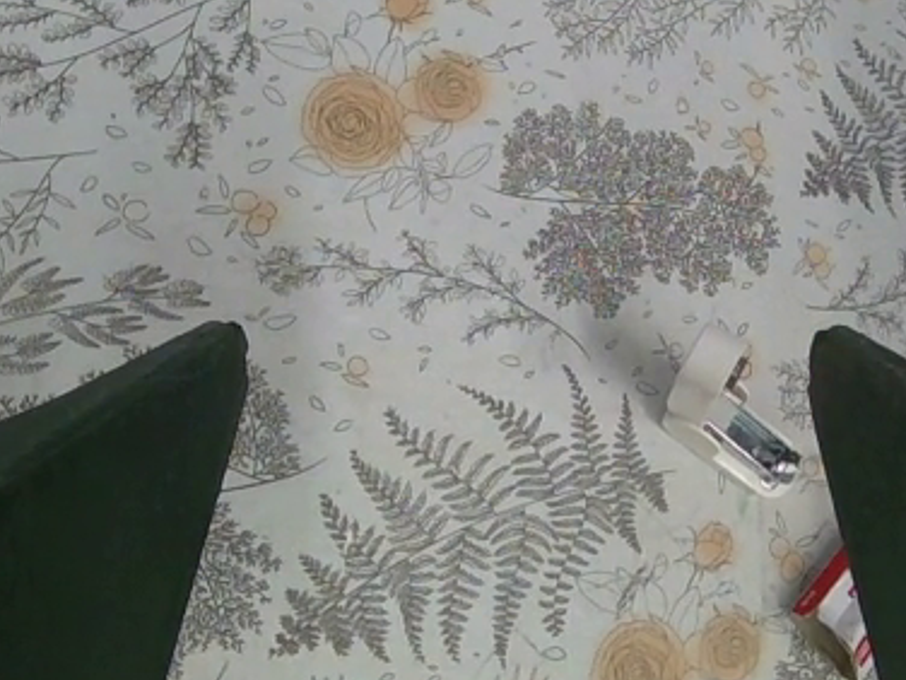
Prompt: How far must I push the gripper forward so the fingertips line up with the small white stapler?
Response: approximately 9.0 cm

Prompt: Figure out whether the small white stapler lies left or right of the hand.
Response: right

